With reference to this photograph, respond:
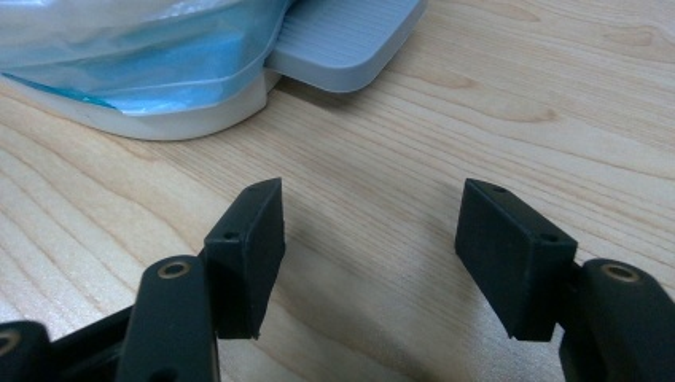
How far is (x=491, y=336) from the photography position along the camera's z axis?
9.5cm

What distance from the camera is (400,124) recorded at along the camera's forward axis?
0.439ft

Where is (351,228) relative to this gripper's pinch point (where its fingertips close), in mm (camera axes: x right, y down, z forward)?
(-4, 6, 0)

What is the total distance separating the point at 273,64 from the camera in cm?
11.5

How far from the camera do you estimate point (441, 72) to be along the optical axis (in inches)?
5.81

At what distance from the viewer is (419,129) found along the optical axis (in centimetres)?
13.2

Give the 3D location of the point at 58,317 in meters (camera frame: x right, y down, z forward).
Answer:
(-0.081, 0.037, 0.099)

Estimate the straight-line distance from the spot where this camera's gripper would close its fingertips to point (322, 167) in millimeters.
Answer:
23

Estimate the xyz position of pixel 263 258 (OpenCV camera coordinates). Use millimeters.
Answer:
(-16, 15, 75)

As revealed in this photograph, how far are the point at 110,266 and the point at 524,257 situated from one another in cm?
11.4

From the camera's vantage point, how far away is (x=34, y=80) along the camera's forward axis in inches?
3.57

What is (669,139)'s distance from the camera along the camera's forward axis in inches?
5.07

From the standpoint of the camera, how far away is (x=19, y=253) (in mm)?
109

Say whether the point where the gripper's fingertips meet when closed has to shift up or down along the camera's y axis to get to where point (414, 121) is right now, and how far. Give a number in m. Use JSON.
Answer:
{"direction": "up", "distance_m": 0.033}

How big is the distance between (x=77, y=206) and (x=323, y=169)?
85 millimetres

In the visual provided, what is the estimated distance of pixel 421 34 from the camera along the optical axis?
16.0 centimetres

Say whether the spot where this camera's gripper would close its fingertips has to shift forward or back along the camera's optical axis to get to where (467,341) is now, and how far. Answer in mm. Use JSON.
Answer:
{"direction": "back", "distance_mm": 18}

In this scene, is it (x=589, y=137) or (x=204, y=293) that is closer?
(x=204, y=293)

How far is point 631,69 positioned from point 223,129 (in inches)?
6.79

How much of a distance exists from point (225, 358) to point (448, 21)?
6.62 inches

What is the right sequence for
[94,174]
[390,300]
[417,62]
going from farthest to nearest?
[417,62] > [94,174] > [390,300]

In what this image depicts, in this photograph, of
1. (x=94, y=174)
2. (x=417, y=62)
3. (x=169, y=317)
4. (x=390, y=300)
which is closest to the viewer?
(x=169, y=317)

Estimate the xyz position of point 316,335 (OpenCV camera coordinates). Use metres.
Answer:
(-0.006, 0.040, 0.096)

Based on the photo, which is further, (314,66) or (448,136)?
(448,136)

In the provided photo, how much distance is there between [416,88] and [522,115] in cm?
4.3

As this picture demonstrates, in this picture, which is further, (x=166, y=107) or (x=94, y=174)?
(x=94, y=174)

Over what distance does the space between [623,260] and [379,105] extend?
96mm
